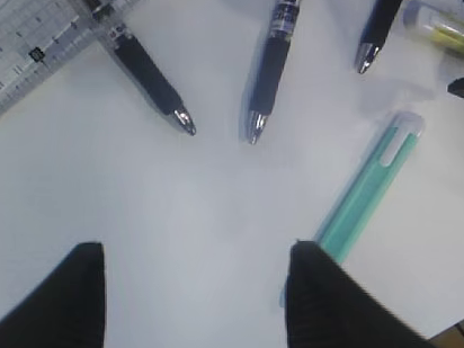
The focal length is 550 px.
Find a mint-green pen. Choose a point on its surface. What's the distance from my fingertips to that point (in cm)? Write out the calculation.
Where the fingertips would meet: at (198, 281), depth ≈ 12.0 cm
Mint-green pen: at (366, 188), depth ≈ 30.0 cm
Ahead = object depth - fingertip depth = 30.0 - 12.0 = 18.0 cm
Right of the fingertips ≈ 9.4 cm
Down from the fingertips ≈ -0.3 cm
Straight-line distance = sqrt(ahead^2 + right^2 + down^2) = sqrt(18.0^2 + 9.4^2 + (-0.3)^2) = 20.3 cm
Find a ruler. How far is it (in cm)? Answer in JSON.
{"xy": [64, 14], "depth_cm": 23.8}
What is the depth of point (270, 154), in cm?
28.6
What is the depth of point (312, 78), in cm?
29.4
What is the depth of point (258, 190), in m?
0.284
